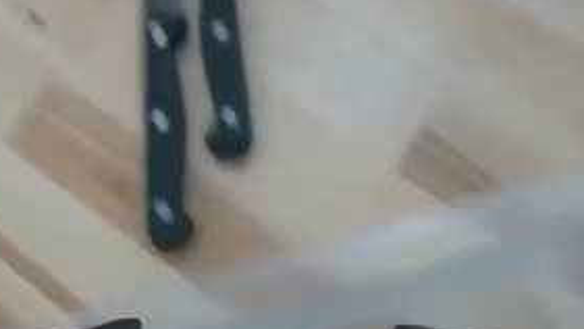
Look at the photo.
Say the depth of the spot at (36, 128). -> 305 millimeters
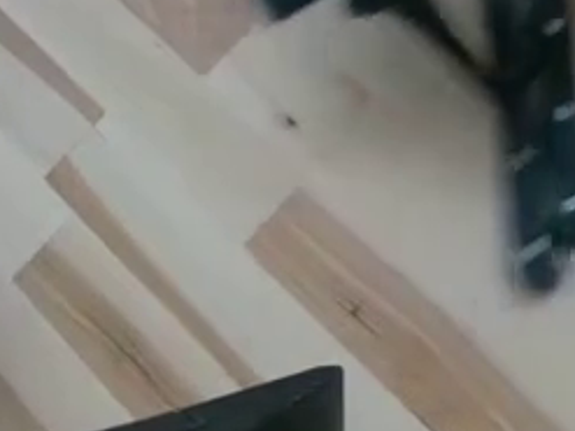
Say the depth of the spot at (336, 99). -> 352 millimeters
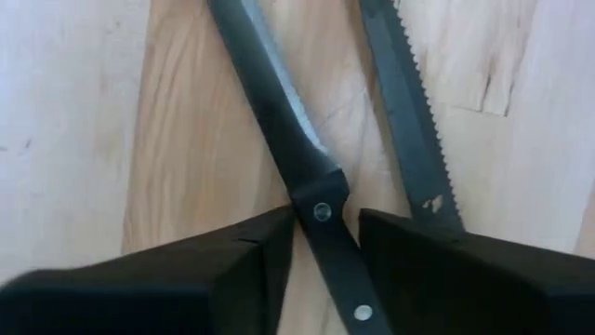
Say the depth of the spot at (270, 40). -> 93 millimeters
